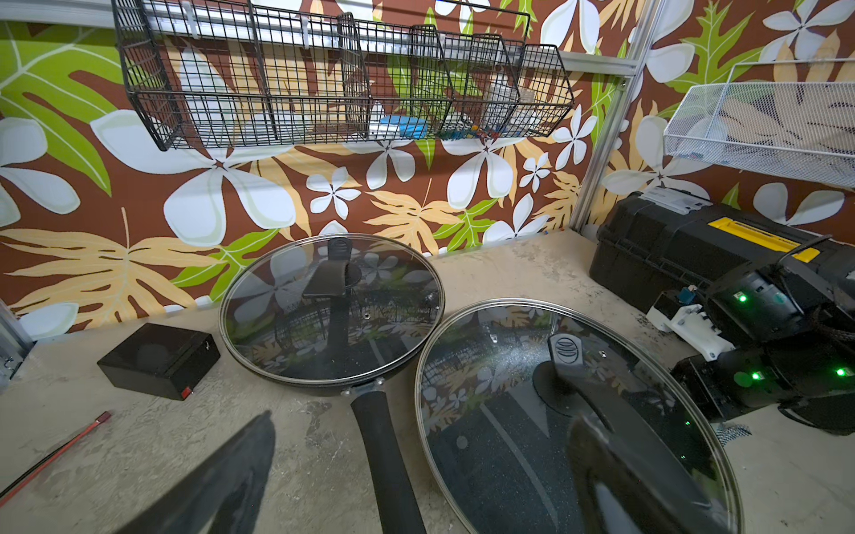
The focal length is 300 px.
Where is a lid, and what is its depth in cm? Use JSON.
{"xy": [470, 370], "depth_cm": 36.1}
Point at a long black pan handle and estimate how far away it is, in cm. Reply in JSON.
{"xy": [393, 490], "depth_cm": 23.0}
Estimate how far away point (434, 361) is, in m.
0.359
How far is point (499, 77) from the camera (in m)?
0.583
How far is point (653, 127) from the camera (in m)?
0.712
